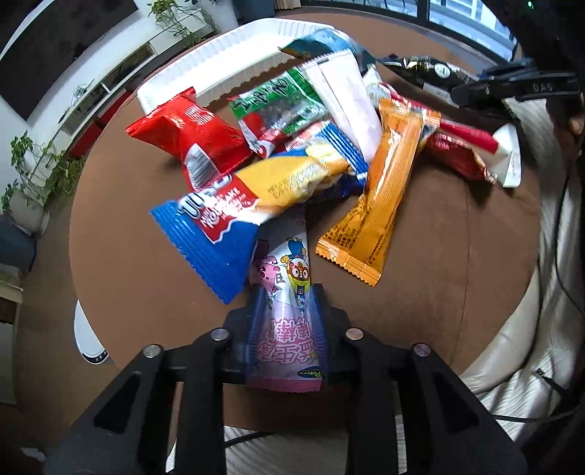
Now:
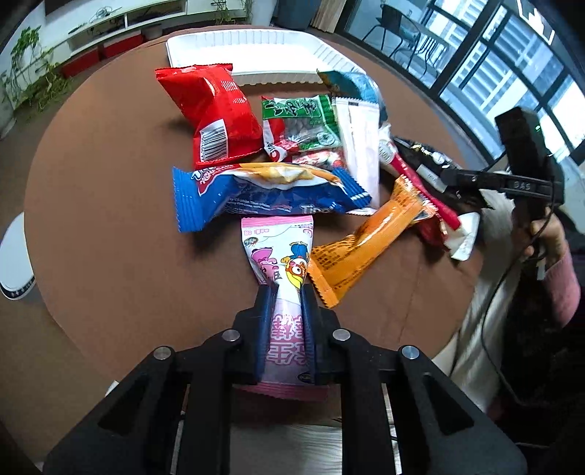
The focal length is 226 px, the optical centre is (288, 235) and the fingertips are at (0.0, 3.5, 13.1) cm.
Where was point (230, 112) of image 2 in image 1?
[200, 133]
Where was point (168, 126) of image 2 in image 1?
[165, 165]
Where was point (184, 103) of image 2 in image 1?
[163, 143]
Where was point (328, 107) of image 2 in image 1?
[302, 78]
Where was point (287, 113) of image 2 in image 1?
[258, 103]
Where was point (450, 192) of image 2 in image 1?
[468, 108]
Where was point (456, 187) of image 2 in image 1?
[471, 105]
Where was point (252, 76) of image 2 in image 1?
[222, 85]
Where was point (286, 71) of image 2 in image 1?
[251, 64]
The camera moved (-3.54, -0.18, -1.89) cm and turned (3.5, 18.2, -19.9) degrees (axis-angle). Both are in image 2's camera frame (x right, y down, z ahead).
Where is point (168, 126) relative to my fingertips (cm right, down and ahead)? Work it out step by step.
In image 1: (165, 165)
Lens distortion: too large to triangulate
Depth by eye ~ 17.8 cm
Right of the camera ~ -11.7 cm
Down from the camera ~ -10.6 cm
From the fingertips = (right, down, depth) - fingertips = (-11.7, -10.6, 17.8) - (0.0, 3.5, 13.1) = (-11.7, -14.1, 4.7) cm
Would the fingertips close on that exact spot? no
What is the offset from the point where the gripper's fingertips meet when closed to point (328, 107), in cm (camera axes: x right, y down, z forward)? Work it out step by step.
In image 1: (302, 78)
Lens distortion: too large to triangulate
Depth by eye ~ 18.7 cm
Right of the camera ~ 3.8 cm
Down from the camera ~ -12.0 cm
From the fingertips = (right, down, depth) - fingertips = (3.8, -12.0, 18.7) - (0.0, 3.5, 13.1) = (3.8, -15.5, 5.6) cm
Would the fingertips close on that exact spot? no
